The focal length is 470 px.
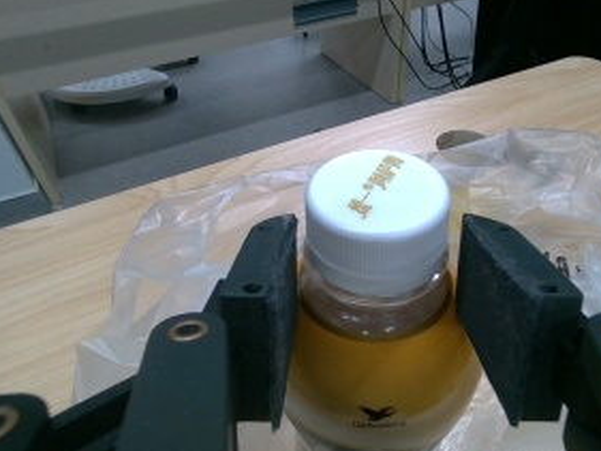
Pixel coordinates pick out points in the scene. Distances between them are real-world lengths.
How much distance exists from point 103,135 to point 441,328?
1747 millimetres

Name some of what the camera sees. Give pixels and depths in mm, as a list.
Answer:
- upright bottle (379, 345): 87 mm

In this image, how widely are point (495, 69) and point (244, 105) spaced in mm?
880

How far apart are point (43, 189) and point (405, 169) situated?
1453 millimetres

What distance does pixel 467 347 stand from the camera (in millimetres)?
95

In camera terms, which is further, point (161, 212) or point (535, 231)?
point (535, 231)

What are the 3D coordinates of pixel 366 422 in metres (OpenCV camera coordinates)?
(0.013, 0.038, 0.089)

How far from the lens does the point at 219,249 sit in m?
0.230

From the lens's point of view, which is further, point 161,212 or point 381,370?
point 161,212

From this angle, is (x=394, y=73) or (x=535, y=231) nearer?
(x=535, y=231)

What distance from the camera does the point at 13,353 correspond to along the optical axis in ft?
0.898

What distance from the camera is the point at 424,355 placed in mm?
88

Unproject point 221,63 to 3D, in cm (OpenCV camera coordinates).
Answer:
(-34.2, -71.1, 205.4)

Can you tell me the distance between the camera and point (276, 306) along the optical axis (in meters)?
0.076

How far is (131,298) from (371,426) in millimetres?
116

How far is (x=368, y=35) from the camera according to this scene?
5.449ft

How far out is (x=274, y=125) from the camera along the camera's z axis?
5.333ft

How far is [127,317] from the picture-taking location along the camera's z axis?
16.9cm
